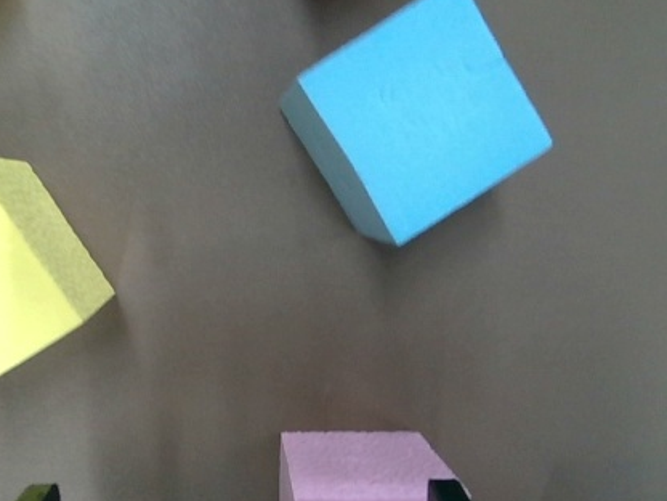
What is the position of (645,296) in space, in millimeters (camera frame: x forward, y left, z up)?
(279, -135, -20)

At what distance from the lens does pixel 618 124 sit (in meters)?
0.268

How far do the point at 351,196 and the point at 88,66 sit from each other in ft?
0.366

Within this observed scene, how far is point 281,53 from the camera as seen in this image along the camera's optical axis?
0.241m

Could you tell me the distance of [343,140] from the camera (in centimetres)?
19.1

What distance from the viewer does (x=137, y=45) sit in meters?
0.231

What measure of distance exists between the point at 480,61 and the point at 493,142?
25mm

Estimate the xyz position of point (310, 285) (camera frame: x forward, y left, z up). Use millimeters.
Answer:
(253, 10, -14)

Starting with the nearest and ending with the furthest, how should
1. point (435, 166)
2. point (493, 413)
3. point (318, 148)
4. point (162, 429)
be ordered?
1. point (435, 166)
2. point (318, 148)
3. point (162, 429)
4. point (493, 413)

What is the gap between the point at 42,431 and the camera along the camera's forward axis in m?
0.239

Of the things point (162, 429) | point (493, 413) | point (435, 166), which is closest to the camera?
point (435, 166)

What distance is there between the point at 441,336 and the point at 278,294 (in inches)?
2.82

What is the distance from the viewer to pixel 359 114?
19.1cm

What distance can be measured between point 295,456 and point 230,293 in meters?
0.068

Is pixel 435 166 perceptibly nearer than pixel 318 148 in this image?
Yes

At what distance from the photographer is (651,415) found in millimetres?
285

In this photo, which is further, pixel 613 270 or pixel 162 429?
pixel 613 270

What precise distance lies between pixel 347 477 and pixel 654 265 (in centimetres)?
16.4

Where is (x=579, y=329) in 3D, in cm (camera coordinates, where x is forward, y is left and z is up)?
(27.5, -10.6, -3.4)

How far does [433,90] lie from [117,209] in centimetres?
12.6

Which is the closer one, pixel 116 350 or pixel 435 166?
pixel 435 166

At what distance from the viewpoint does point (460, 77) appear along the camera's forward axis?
195 millimetres

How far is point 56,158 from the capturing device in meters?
0.230
